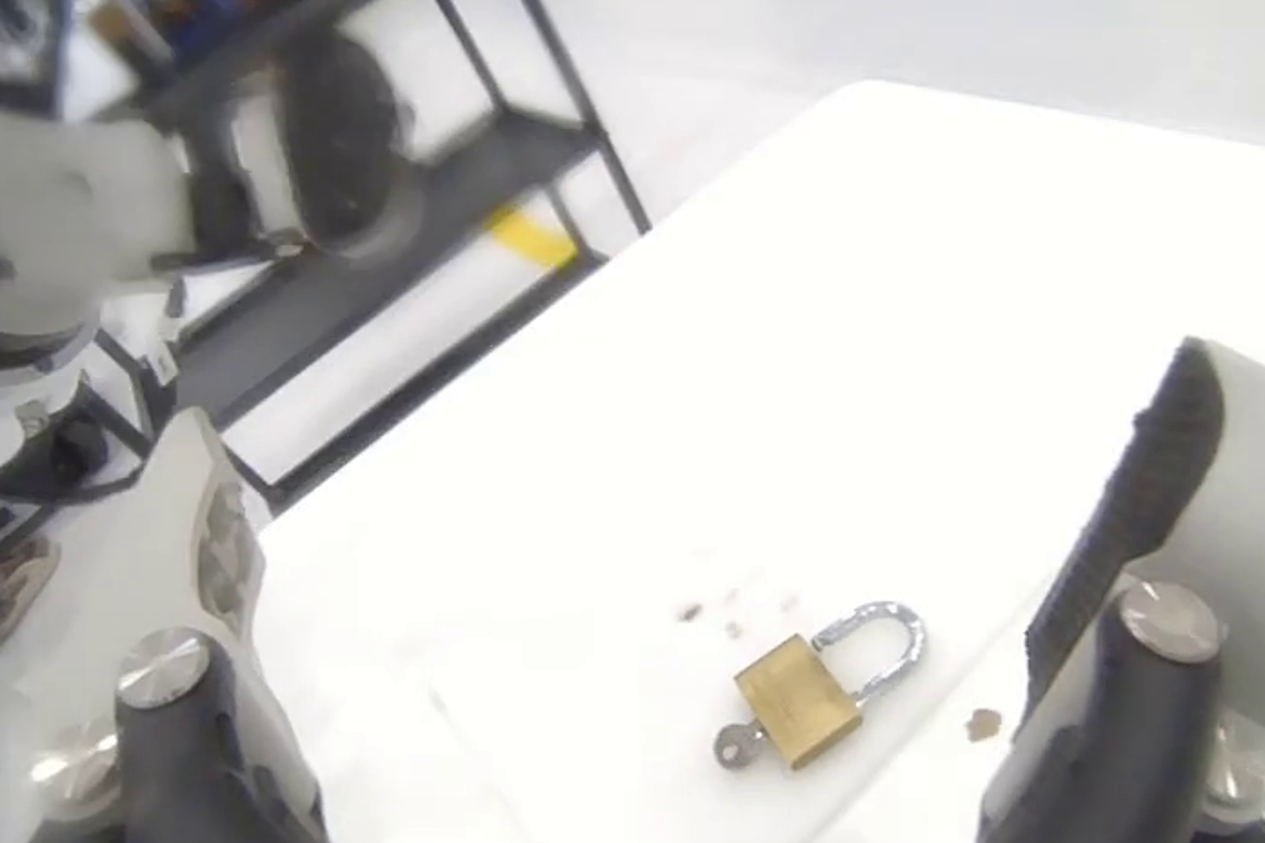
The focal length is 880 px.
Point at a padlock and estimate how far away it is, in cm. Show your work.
Position in the image: (806, 714)
Opposite edges: (718, 758), (914, 614)
Span in pixels = √((914 - 718)² + (758 - 614)²) = 243 px
Physical span ≈ 9.8 cm
Distance from the camera = focal length × physical span / span in pixels = 880 × 9.8 / 243 = 35.5 cm
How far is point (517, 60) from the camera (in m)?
2.827
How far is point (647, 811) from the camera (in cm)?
34.2
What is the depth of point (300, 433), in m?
1.816
